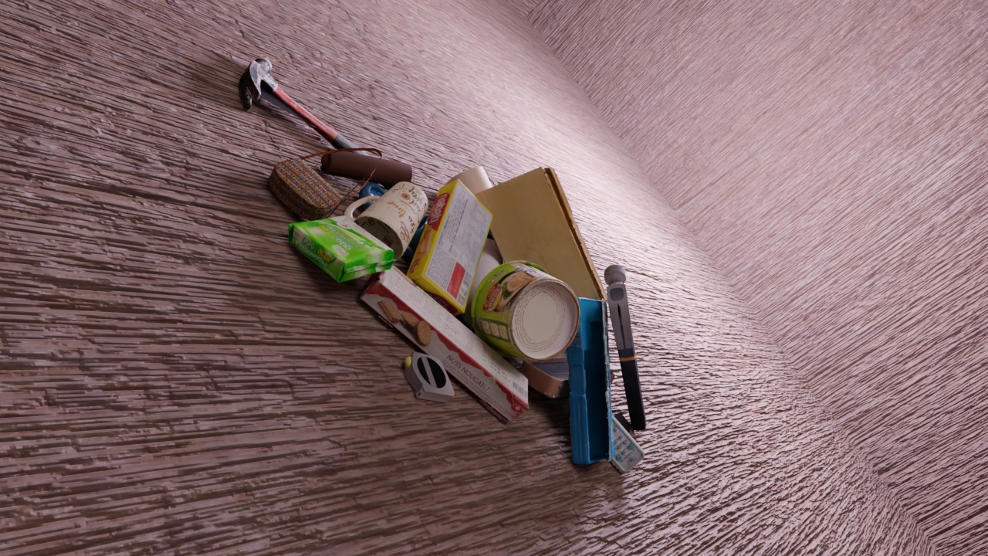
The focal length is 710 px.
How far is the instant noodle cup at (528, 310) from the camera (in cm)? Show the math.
Endpoints: (465, 310), (579, 310)
Actual span ≈ 16.3 cm
Span in the image = 579 - 465 = 114 px
Depth = focal length * actual span / span in the image = 710 * 16.3 / 114 = 101.5 cm
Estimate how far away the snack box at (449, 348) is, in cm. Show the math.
Endpoints: (371, 276), (525, 409)
Actual span ≈ 27.9 cm
Span in the image = sqrt((525 - 371)^2 + (409 - 276)^2) = 203 px
Depth = focal length * actual span / span in the image = 710 * 27.9 / 203 = 97.6 cm
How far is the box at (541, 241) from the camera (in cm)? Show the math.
Endpoints: (539, 167), (593, 299)
Actual span ≈ 23.9 cm
Span in the image = sqrt((593 - 539)^2 + (299 - 167)^2) = 143 px
Depth = focal length * actual span / span in the image = 710 * 23.9 / 143 = 118.7 cm
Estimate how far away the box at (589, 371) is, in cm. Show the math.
Endpoints: (585, 298), (592, 463)
Actual span ≈ 25.1 cm
Span in the image = sqrt((592 - 585)^2 + (463 - 298)^2) = 165 px
Depth = focal length * actual span / span in the image = 710 * 25.1 / 165 = 108.0 cm
